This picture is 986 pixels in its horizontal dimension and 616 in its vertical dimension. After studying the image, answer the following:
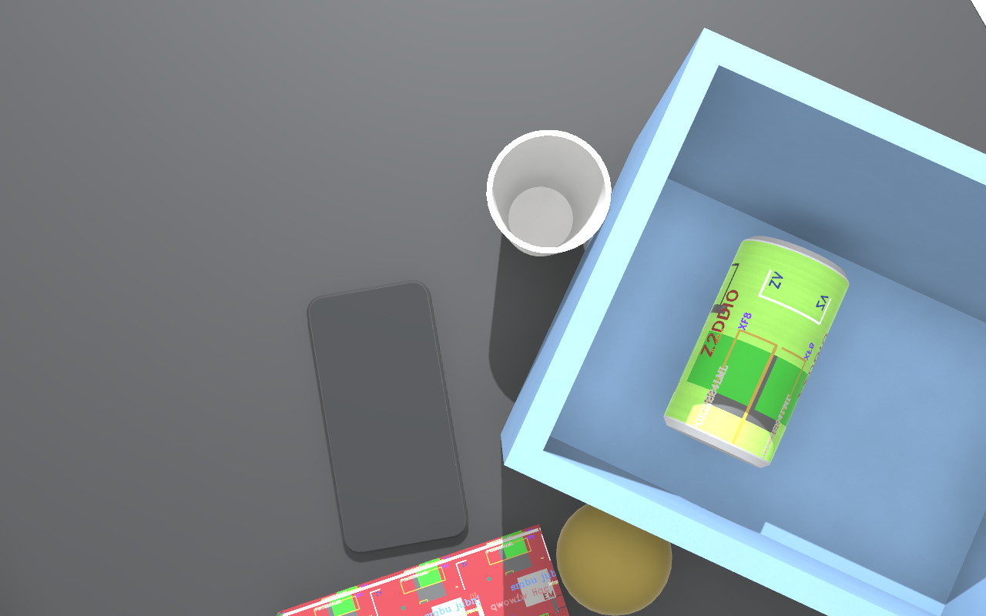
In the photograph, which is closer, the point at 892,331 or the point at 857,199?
the point at 857,199

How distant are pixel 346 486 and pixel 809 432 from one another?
11.24 inches

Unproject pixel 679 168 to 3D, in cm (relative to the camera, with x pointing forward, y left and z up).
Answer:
(61.9, -11.0, 8.2)

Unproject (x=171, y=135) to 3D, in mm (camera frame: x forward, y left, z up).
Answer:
(659, 202, 108)

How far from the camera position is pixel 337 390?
640mm

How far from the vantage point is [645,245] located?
2.135ft

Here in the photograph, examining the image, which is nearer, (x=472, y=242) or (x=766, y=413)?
(x=766, y=413)

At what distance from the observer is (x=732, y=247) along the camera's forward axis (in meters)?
0.651

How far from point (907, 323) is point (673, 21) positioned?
0.781 ft

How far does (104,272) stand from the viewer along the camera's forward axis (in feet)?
2.143

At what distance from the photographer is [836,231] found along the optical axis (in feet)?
1.965

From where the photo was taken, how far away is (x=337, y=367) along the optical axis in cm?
64.1

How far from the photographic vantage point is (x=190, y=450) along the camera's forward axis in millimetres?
646

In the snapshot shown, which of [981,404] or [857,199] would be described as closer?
[857,199]

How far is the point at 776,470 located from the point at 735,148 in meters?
0.215

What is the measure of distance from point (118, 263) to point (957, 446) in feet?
1.739

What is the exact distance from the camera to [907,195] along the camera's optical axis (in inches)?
19.22

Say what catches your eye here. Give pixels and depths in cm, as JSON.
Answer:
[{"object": "ball", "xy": [611, 562], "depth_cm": 57.6}, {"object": "can", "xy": [757, 349], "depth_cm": 58.1}]
